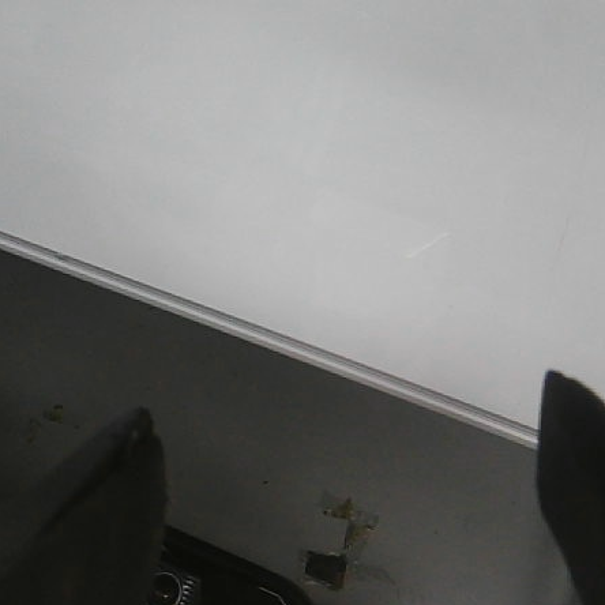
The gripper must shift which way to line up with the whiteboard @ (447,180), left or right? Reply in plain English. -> Right, judging by the image.
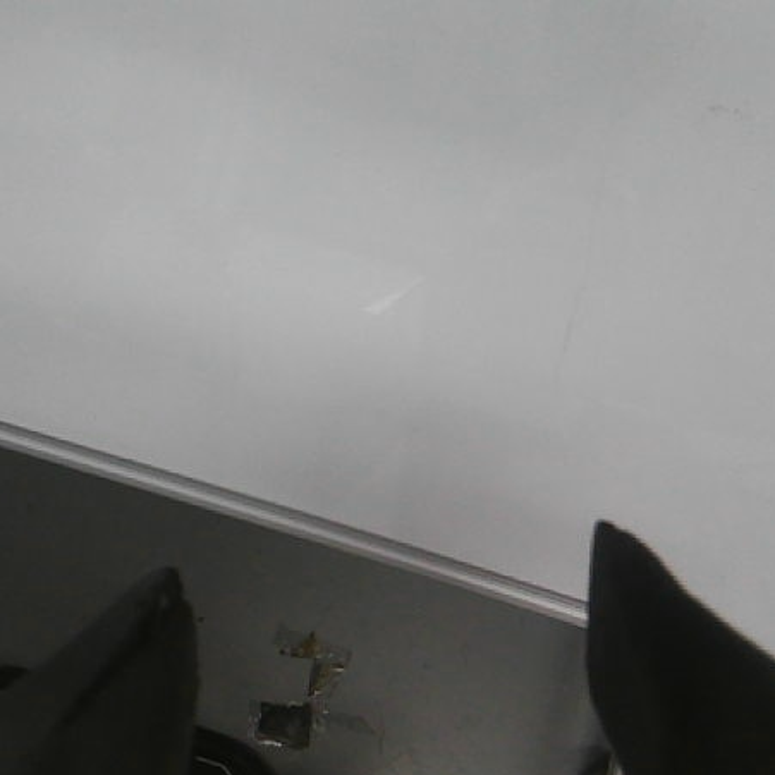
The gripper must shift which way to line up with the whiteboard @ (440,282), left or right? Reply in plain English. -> Right, judging by the image.
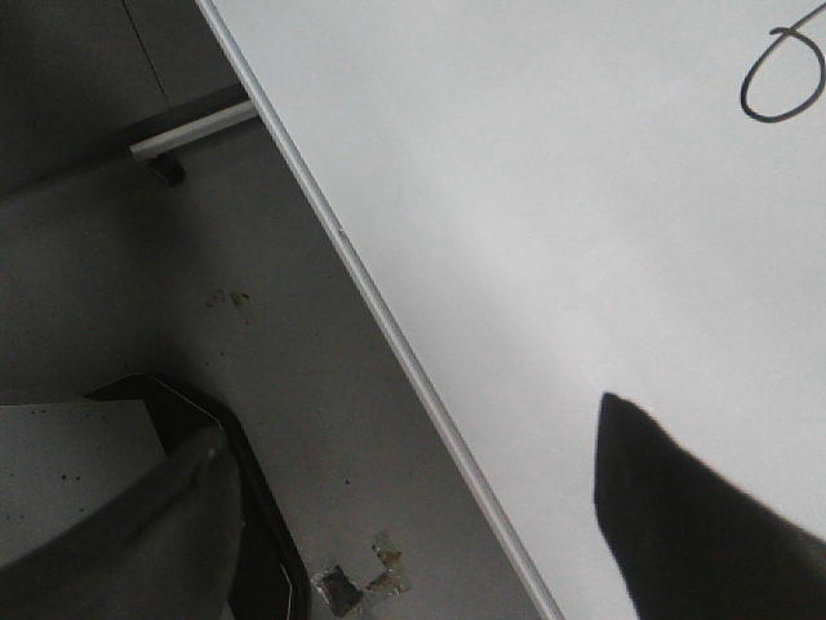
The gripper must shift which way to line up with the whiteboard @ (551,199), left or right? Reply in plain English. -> Right, judging by the image.
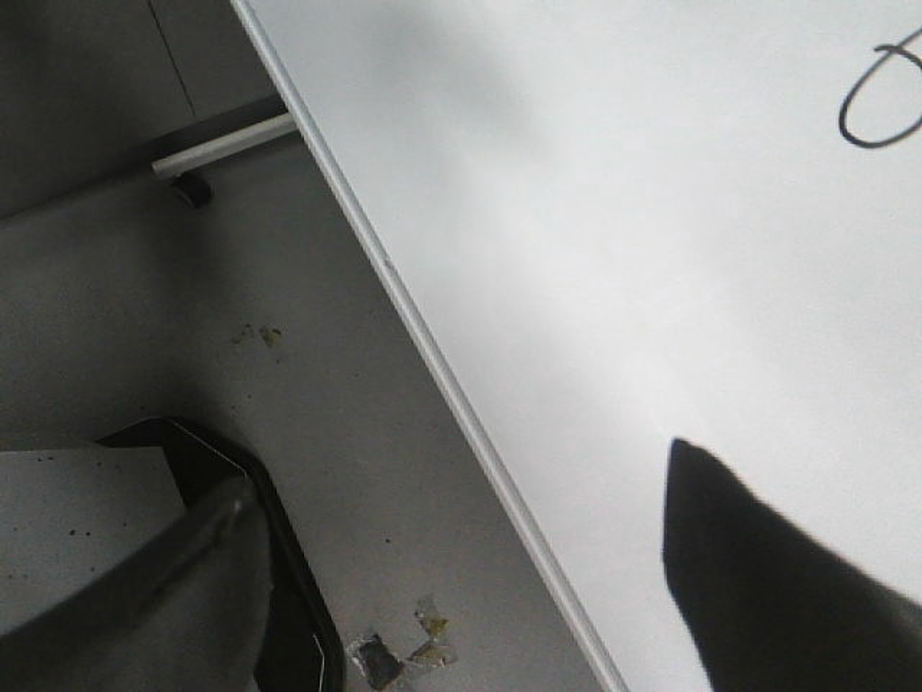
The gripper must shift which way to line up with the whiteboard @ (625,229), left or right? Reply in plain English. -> Right, judging by the image.
